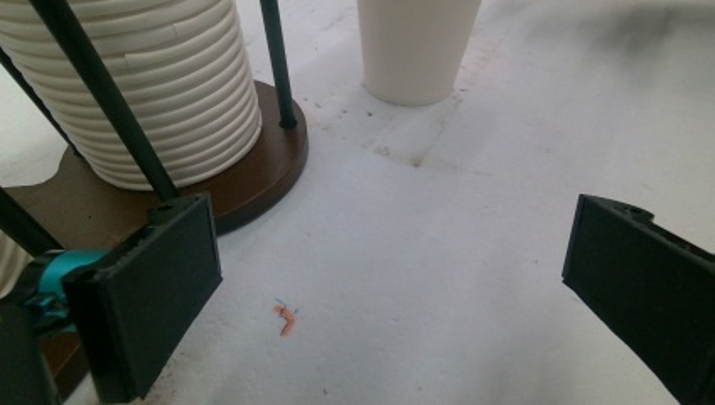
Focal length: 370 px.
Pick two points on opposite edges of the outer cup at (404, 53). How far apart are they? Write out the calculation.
Actual span ≈ 5.2 cm
Edges: (363, 53), (462, 53)
Span in the image = 462 - 363 = 99 px
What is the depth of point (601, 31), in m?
0.273
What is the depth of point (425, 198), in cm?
15.8
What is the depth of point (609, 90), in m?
0.218
